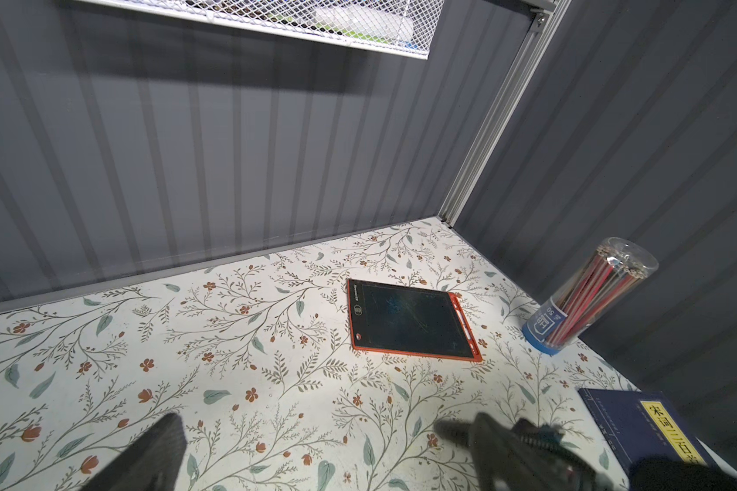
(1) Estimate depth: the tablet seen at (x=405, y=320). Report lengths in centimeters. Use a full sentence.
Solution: Seen from the camera, the tablet seen at (x=405, y=320) lies at a depth of 51.6 cm.
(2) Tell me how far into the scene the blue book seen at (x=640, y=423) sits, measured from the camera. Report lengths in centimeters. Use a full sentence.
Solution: The camera is separated from the blue book seen at (x=640, y=423) by 44.2 cm.
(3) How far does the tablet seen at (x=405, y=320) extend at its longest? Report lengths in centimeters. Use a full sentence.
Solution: The object referred to as the tablet seen at (x=405, y=320) is roughly 22.4 cm long.
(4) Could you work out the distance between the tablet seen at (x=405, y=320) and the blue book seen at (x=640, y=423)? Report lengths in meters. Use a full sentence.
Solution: distance from the tablet seen at (x=405, y=320) to the blue book seen at (x=640, y=423) is roughly 0.368 m
